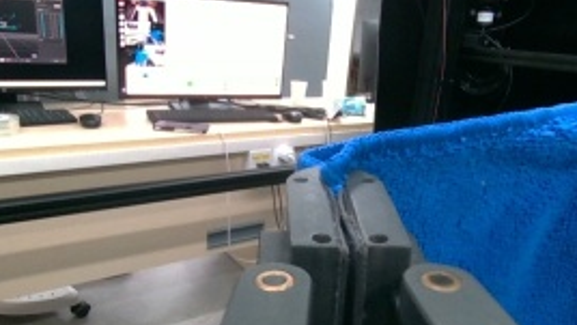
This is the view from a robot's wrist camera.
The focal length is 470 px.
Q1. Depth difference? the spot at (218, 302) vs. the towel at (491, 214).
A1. 1.66 m

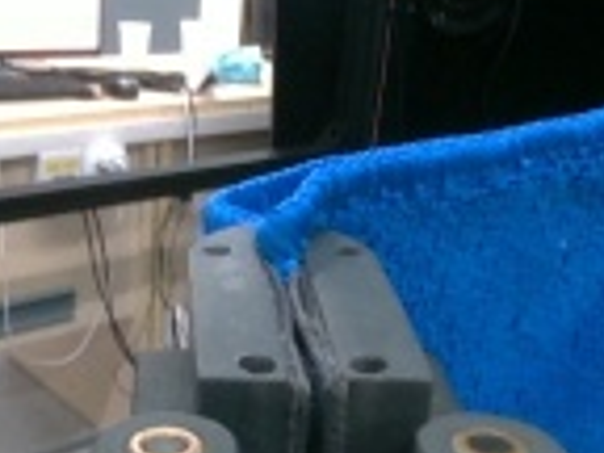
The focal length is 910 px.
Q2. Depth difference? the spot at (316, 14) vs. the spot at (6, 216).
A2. 0.34 m

